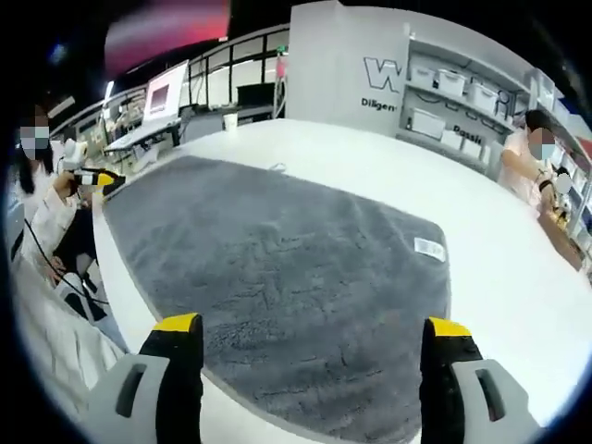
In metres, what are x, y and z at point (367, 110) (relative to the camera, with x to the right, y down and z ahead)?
(0.845, -1.629, 2.207)

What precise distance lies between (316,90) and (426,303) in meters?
3.014

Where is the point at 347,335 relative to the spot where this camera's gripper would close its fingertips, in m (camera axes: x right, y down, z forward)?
(0.026, 0.037, 0.026)

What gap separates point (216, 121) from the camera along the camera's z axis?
1.958 m

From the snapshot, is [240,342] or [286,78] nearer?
[240,342]

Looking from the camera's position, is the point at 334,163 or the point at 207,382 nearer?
the point at 207,382

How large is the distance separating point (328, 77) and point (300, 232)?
2891mm

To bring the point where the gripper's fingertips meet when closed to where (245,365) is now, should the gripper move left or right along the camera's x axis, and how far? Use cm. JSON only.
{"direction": "left", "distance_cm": 6.0}

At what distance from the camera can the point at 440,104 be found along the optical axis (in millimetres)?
1640

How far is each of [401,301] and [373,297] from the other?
1.29 inches

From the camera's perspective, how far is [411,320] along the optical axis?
16.1cm

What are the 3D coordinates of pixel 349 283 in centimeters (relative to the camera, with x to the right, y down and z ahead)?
(4.6, 5.6, 19.9)

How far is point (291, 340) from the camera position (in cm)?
14.9

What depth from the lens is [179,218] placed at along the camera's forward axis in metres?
0.274

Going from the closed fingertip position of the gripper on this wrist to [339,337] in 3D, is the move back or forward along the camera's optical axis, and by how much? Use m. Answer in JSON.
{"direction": "forward", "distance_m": 0.025}

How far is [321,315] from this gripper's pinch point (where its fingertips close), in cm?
4.8

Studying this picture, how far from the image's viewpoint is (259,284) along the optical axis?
0.194 meters

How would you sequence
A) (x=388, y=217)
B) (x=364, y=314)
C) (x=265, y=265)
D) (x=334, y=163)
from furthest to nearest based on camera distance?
(x=334, y=163) > (x=388, y=217) > (x=265, y=265) > (x=364, y=314)

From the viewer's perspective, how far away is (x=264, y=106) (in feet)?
8.035

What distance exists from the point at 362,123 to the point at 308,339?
281.1 centimetres

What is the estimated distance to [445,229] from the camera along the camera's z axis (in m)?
0.287

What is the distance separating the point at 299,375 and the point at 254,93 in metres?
3.840

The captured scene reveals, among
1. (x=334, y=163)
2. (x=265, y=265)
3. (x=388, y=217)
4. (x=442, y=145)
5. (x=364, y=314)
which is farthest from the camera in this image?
(x=442, y=145)

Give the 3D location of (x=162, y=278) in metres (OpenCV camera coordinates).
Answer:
(-0.171, 0.058, 0.185)

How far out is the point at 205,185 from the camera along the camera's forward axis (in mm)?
362
